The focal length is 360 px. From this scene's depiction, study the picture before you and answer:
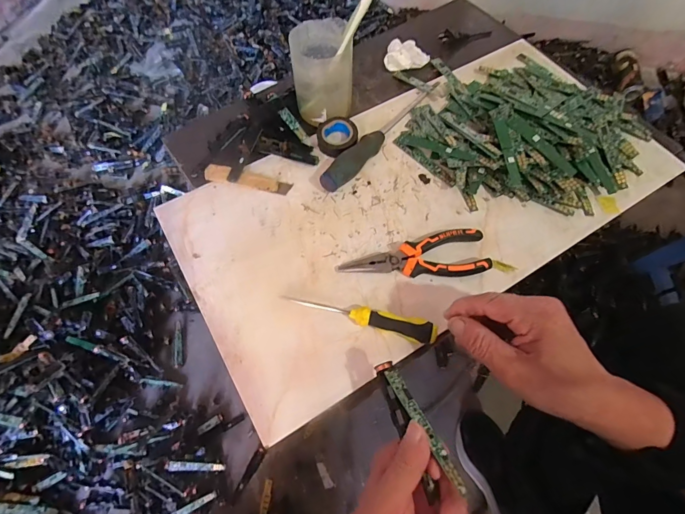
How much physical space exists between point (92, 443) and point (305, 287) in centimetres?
62.0

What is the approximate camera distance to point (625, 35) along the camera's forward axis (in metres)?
1.02

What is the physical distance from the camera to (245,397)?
13.04 inches

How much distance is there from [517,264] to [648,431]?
0.19 metres

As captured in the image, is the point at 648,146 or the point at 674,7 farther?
the point at 674,7

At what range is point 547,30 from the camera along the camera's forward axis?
1.06 metres

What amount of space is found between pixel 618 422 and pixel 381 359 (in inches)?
7.24

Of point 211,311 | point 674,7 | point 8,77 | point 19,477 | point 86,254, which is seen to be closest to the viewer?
point 211,311

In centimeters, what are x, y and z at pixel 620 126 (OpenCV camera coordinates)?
(36.5, -17.1, 47.2)

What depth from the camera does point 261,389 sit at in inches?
13.22

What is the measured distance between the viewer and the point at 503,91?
0.47m

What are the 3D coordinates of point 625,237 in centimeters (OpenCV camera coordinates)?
(63.6, -4.4, 80.6)

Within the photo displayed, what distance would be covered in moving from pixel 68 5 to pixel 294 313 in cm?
151.5

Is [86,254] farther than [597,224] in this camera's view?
Yes

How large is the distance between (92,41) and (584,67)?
1502 mm

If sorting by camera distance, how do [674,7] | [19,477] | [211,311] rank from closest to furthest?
[211,311], [19,477], [674,7]

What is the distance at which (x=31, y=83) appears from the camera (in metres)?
1.07

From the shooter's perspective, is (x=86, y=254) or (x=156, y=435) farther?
(x=86, y=254)

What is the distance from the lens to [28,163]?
3.106 ft

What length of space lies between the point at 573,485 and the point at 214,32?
1.44m

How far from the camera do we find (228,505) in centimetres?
65.4

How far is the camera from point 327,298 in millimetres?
372

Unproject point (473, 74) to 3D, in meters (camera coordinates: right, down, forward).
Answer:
(0.191, -0.266, 0.524)
